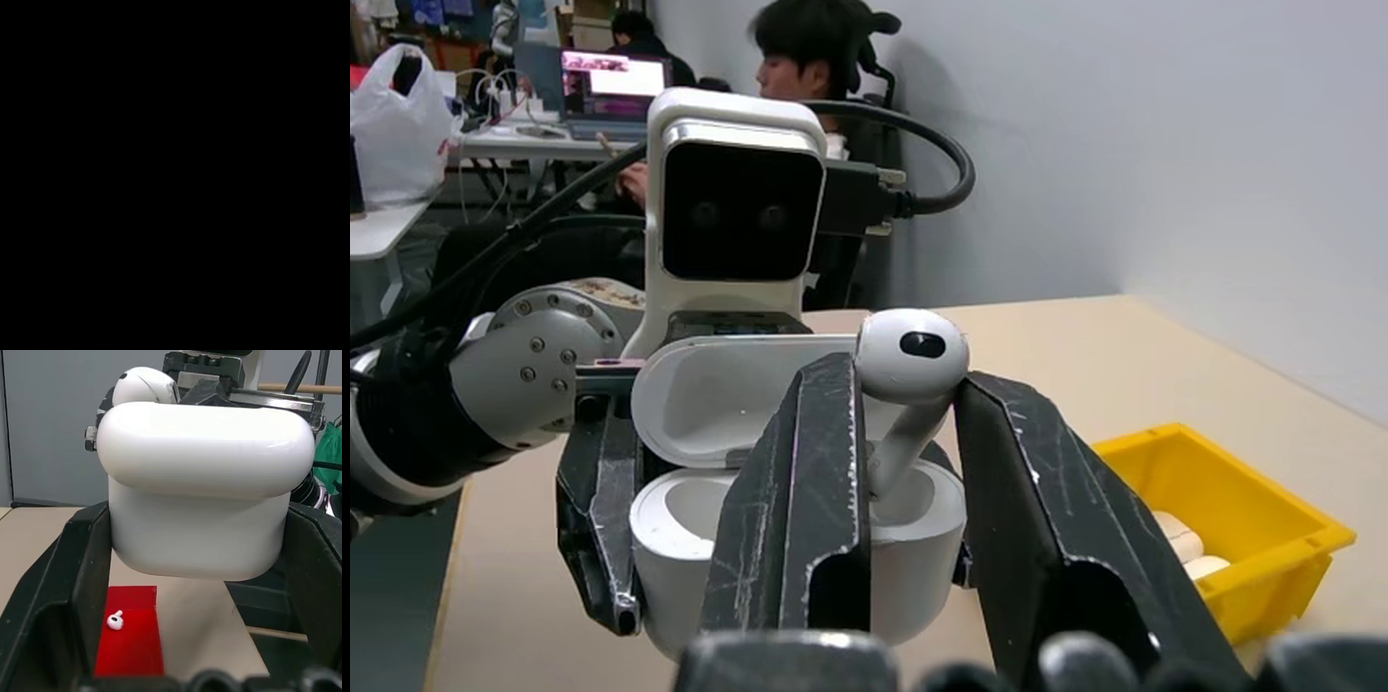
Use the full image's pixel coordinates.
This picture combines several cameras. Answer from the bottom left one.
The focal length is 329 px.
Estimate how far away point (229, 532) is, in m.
0.088
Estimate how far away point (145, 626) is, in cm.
33.3
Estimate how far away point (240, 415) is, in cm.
7.5
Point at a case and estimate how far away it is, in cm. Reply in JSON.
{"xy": [200, 493], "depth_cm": 7.8}
